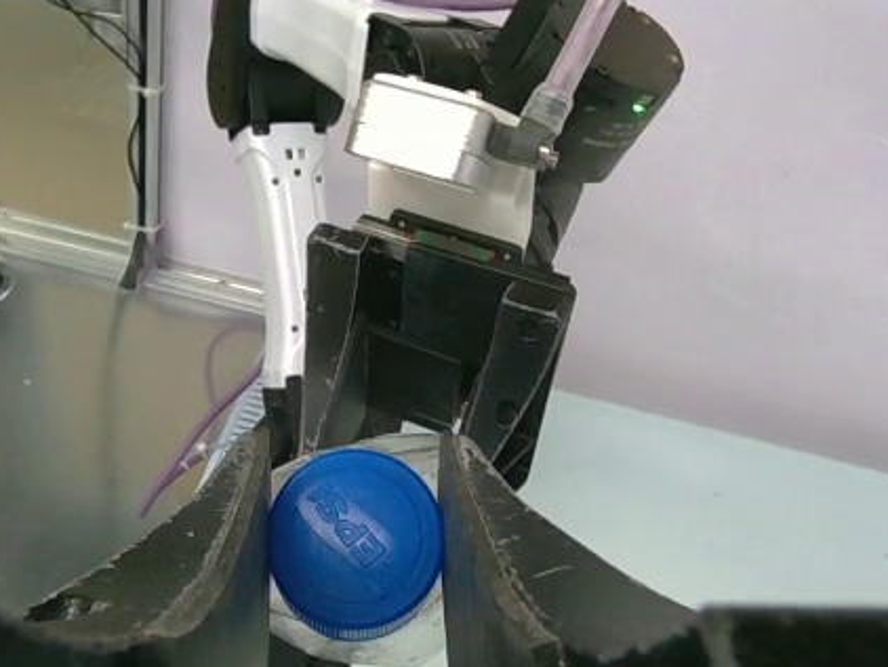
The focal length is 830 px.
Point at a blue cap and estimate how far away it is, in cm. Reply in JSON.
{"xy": [356, 524], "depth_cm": 13.2}
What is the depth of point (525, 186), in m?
0.280
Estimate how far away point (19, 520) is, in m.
0.662
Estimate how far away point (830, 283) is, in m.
0.843
